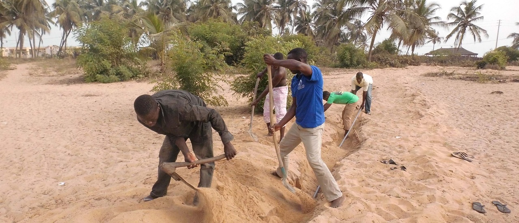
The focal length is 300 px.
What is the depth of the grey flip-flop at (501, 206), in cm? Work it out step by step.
Edges: (492, 202), (510, 210)
True size ≈ 21.7 cm
Size in pixels = √((510 - 492)² + (210 - 202)²) = 20 px
Depth = focal length · true size / size in pixels = 300 · 21.7 / 20 = 325.5 cm
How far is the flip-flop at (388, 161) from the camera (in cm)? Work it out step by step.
Edges: (380, 160), (398, 165)
True size ≈ 29.1 cm
Size in pixels = √((398 - 380)² + (165 - 160)²) = 19 px
Depth = focal length · true size / size in pixels = 300 · 29.1 / 19 = 459.5 cm
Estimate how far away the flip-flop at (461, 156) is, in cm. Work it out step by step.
Edges: (450, 153), (472, 160)
True size ≈ 36.4 cm
Size in pixels = √((472 - 450)² + (160 - 153)²) = 23 px
Depth = focal length · true size / size in pixels = 300 · 36.4 / 23 = 474.8 cm
